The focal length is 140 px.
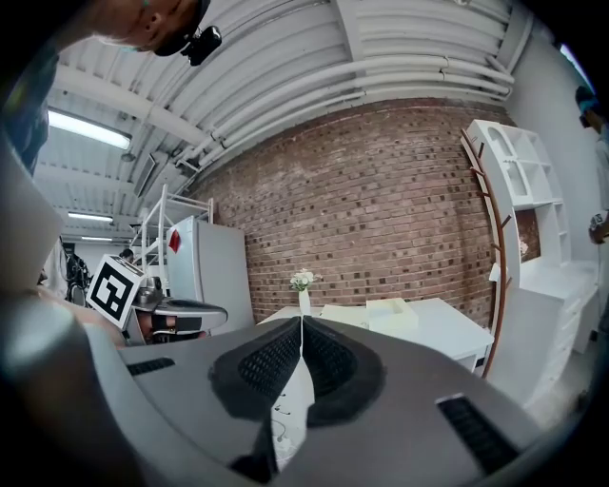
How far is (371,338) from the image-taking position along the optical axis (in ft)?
0.22

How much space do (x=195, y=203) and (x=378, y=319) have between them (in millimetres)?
2156

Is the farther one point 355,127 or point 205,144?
point 205,144

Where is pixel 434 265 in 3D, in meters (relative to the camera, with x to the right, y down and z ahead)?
(0.916, 0.148, 0.792)

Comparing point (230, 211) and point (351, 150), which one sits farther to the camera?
point (230, 211)

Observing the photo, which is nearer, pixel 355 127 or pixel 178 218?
pixel 355 127

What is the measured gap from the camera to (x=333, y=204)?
108.4 centimetres

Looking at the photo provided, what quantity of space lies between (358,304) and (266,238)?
0.95m

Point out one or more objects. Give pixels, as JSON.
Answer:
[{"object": "box", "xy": [392, 313]}]

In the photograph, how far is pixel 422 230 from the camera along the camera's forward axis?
0.83m

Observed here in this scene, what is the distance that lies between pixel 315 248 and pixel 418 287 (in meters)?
0.82

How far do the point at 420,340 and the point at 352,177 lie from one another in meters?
1.11

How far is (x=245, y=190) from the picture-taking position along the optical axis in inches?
56.71

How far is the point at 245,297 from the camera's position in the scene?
123.6 centimetres

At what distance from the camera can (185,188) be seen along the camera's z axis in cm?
184.2

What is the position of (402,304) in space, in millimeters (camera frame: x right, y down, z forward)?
(581, 350, 702)

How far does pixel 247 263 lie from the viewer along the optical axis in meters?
1.37

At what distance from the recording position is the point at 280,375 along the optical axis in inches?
2.77
